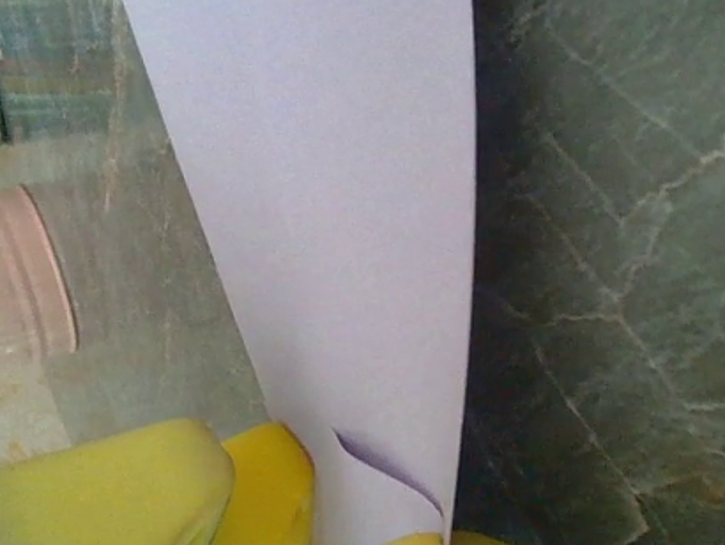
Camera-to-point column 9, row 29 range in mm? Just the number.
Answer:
288
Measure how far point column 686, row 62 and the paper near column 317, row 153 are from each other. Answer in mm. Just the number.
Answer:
62
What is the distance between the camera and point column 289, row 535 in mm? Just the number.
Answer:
145
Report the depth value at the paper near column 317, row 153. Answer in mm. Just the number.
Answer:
109
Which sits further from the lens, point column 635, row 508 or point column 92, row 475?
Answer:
point column 92, row 475
